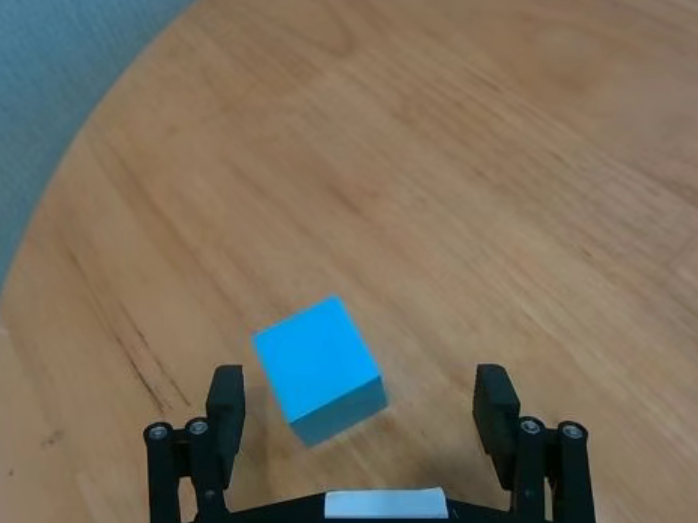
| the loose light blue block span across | 0.03 m |
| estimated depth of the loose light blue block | 0.17 m |
